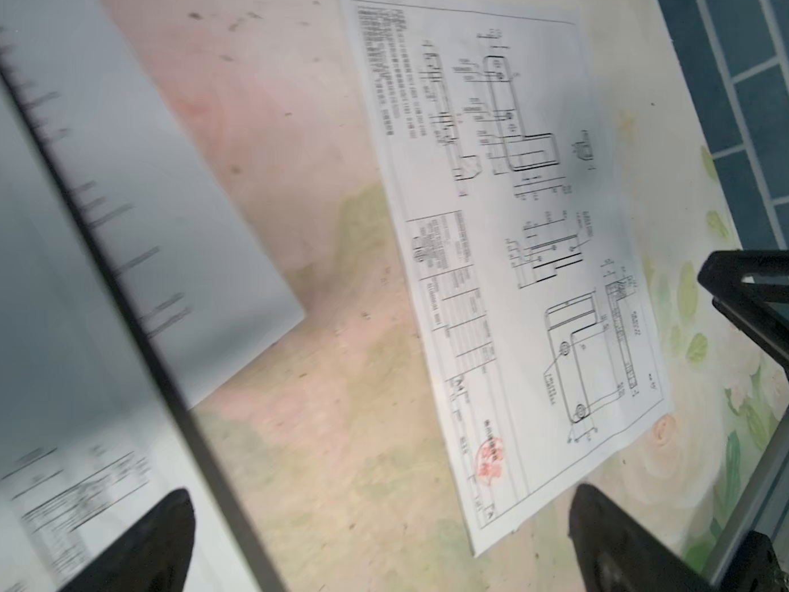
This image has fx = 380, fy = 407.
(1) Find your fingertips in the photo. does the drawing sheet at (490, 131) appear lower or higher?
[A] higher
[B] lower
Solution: A
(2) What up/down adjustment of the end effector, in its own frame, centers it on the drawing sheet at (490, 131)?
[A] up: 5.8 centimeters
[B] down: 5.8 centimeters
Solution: A
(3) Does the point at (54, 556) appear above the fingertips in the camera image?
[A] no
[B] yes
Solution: A
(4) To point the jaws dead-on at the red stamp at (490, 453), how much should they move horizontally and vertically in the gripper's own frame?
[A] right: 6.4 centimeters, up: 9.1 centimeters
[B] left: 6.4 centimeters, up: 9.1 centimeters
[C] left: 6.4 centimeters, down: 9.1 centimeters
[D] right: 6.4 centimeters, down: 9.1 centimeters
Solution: D
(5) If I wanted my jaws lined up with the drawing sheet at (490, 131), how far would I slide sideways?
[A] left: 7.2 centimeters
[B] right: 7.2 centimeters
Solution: B
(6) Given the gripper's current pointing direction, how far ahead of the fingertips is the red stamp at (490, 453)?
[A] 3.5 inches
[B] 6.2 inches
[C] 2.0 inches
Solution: A
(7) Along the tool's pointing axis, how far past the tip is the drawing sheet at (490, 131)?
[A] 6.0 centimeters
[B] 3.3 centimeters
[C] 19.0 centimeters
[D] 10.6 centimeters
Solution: C
